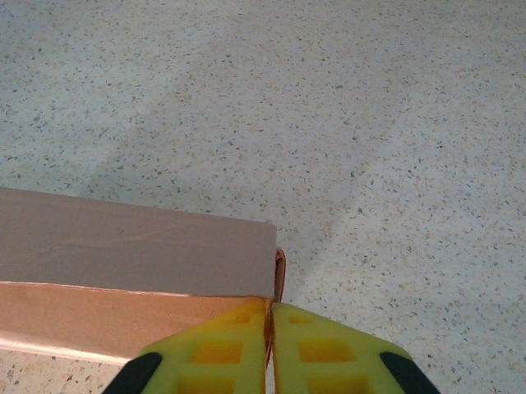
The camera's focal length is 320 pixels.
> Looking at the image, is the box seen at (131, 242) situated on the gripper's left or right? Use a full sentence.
The side of the gripper that the box seen at (131, 242) is on is the left.
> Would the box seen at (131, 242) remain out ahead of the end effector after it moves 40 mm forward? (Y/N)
N.
